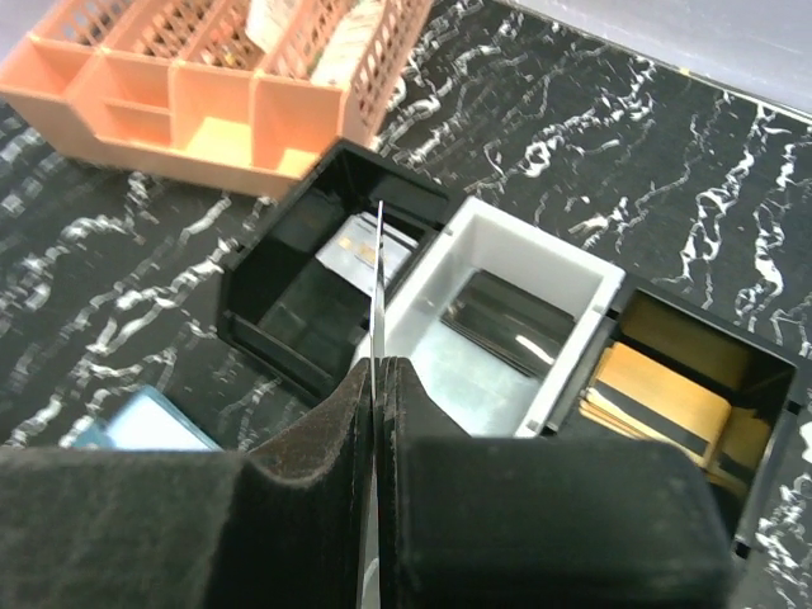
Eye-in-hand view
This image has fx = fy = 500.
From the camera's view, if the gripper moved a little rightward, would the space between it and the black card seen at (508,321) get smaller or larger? smaller
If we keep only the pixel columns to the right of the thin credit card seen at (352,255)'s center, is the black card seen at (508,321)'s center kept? yes
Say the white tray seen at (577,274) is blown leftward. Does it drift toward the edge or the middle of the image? the middle
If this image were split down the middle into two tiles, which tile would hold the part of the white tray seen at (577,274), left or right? right
